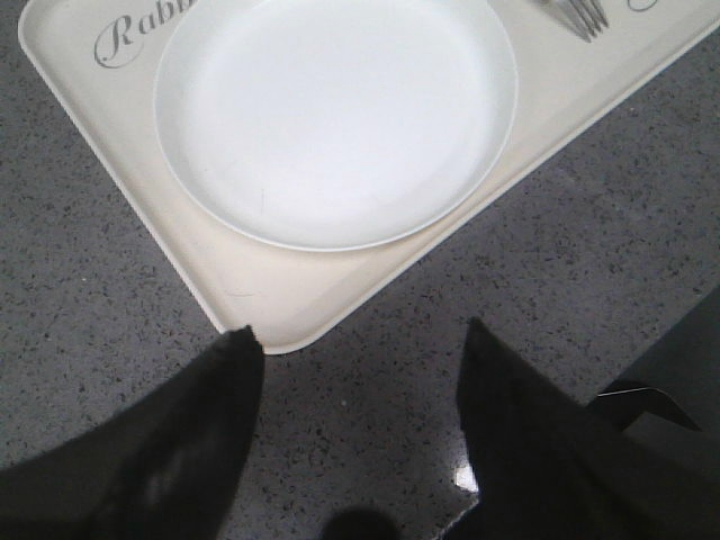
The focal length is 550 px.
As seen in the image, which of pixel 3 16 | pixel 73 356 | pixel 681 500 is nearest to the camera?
pixel 681 500

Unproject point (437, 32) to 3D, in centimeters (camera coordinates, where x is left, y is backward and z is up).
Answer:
(-4.2, -30.8, 11.8)

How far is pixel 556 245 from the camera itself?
26.7 cm

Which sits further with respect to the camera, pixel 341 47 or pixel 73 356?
pixel 341 47

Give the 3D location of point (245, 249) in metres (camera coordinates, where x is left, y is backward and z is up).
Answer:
(0.058, -0.276, -0.002)

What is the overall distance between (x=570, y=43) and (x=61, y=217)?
288 millimetres

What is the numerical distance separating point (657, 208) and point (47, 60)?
0.34 meters

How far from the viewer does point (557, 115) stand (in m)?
0.29

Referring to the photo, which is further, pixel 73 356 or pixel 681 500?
pixel 73 356

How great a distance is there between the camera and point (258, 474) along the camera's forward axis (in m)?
0.24

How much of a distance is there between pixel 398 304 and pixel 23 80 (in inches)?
10.06

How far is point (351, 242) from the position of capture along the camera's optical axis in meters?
0.27

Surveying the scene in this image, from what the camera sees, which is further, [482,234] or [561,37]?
[561,37]

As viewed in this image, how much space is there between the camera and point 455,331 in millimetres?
256

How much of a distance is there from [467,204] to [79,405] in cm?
20.6

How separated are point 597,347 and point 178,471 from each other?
0.21m

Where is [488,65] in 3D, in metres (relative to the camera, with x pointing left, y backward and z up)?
(-0.067, -0.292, 0.094)

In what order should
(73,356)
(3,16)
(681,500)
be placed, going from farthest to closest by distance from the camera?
(3,16) > (73,356) > (681,500)

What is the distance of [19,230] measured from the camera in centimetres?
29.0

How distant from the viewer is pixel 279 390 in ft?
0.83

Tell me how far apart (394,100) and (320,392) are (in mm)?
156

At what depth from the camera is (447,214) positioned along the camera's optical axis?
261 mm

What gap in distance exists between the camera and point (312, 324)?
0.854 feet
